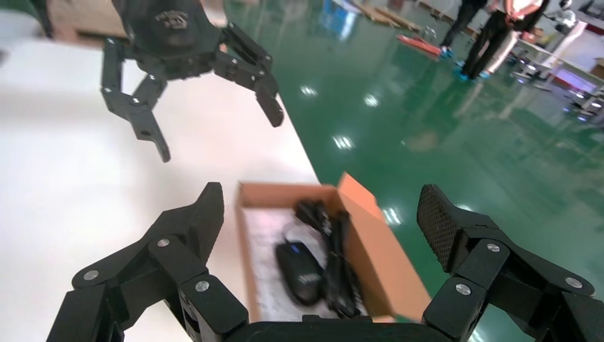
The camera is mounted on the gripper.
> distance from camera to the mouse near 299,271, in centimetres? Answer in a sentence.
Measured from the camera, the mouse near 299,271 is 43.6 centimetres away.
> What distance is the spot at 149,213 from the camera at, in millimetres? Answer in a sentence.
The camera sees the spot at 149,213 at a depth of 464 millimetres.
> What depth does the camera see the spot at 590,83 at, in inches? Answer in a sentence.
The z-distance from the camera to the spot at 590,83 is 155.1 inches.
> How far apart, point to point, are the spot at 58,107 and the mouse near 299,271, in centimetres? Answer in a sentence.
The mouse near 299,271 lies at a distance from the spot at 58,107 of about 54.0 centimetres.
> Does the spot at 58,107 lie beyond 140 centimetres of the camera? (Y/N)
N
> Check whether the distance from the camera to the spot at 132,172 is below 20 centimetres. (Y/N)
N
